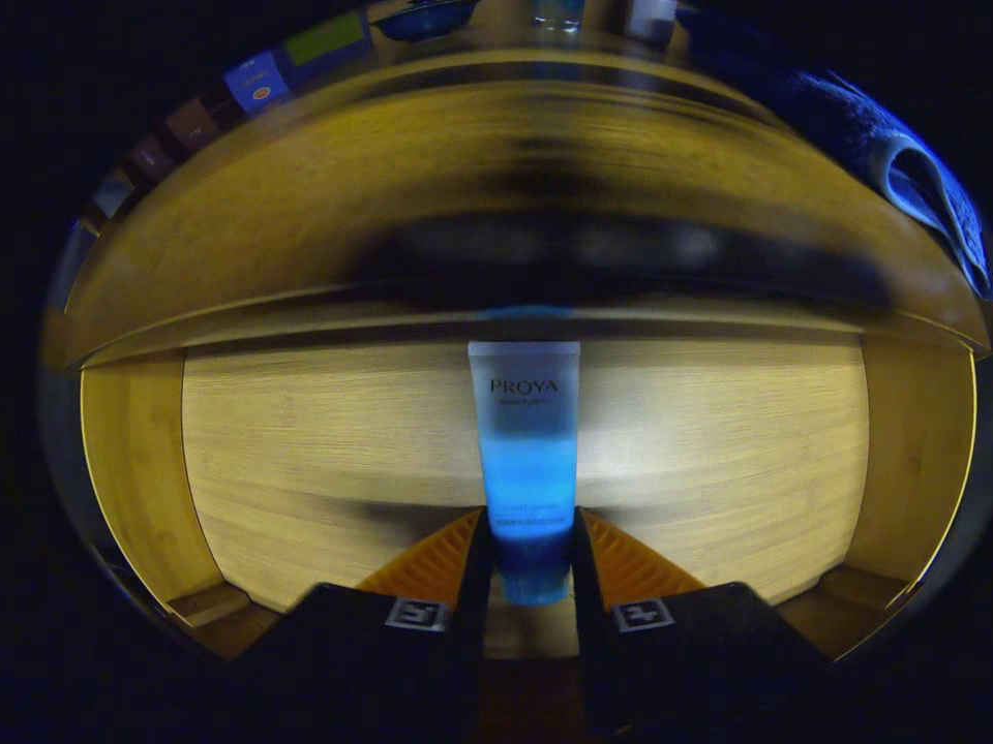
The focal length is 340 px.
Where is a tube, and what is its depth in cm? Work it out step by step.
Location: (528, 455)
Edges: (483, 473), (576, 473)
Span in pixels = 576 − 483 = 93 px
True span ≈ 3.2 cm
Depth = focal length × true span ÷ span in pixels = 340 × 3.2 ÷ 93 = 11.7 cm
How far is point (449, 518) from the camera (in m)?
0.150
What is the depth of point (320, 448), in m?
0.151
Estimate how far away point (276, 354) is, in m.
0.157
